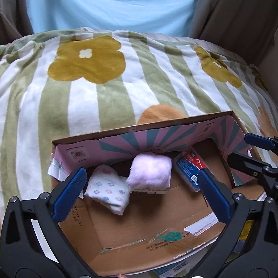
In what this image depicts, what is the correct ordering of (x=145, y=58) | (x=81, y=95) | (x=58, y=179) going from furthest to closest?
(x=145, y=58)
(x=81, y=95)
(x=58, y=179)

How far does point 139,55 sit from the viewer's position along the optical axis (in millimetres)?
380

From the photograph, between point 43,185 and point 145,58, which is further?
point 145,58

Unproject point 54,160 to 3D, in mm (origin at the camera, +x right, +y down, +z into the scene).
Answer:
(-107, 29, 139)

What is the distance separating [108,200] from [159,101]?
0.833ft

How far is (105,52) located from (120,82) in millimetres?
149

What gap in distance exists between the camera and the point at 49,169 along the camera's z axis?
12.9 cm

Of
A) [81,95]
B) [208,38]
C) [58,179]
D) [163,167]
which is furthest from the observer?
[208,38]

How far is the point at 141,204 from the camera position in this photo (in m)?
0.211

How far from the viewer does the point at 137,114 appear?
28.3 centimetres

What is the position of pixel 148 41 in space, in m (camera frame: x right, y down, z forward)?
(0.034, -0.393, 0.428)

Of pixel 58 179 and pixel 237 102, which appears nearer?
pixel 58 179

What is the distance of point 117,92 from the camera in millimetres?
299

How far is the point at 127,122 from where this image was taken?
0.886 feet

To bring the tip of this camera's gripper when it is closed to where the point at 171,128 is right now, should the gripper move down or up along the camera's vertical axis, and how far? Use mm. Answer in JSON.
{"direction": "up", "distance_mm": 44}

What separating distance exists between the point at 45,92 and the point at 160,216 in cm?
35.6

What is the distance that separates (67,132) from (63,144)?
0.096 meters

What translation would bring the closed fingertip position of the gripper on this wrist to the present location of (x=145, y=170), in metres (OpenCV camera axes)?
(0.006, 0.017, 0.049)

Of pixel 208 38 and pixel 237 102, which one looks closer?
pixel 237 102

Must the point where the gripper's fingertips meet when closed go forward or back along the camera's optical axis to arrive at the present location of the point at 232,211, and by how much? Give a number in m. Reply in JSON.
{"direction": "back", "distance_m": 0.077}

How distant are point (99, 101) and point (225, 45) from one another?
3.276 ft

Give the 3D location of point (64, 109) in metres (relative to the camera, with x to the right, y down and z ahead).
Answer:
(-0.162, -0.062, 0.245)

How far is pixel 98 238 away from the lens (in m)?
0.170

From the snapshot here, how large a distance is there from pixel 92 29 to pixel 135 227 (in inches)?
26.88

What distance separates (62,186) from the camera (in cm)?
7.8

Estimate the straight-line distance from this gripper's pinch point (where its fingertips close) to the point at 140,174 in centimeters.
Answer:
5.2

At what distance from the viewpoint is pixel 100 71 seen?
322 mm
